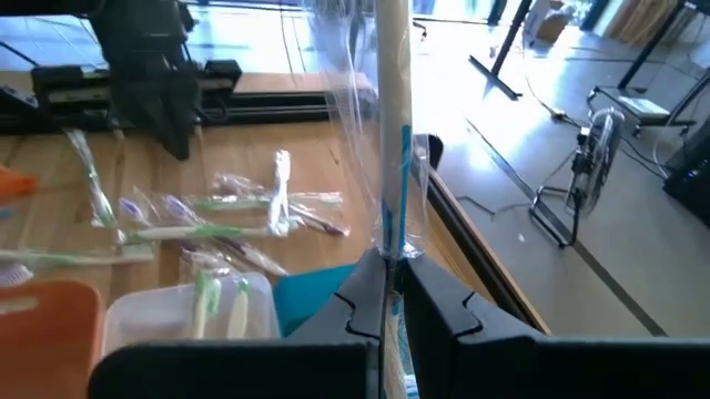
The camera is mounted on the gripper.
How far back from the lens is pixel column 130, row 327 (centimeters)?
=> The camera sees pixel column 130, row 327 at a depth of 29.3 centimeters.
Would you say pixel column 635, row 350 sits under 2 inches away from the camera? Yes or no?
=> yes
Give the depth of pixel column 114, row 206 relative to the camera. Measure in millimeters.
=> The estimated depth of pixel column 114, row 206 from the camera is 427 millimeters.
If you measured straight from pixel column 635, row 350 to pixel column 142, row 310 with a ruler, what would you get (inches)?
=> The estimated distance from pixel column 142, row 310 to pixel column 635, row 350 is 13.5 inches.
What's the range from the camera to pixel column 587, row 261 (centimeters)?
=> From the lens, pixel column 587, row 261 is about 169.7 centimeters away.
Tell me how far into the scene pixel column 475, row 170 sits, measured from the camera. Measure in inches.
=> Pixel column 475, row 170 lies at roughly 82.6 inches from the camera.
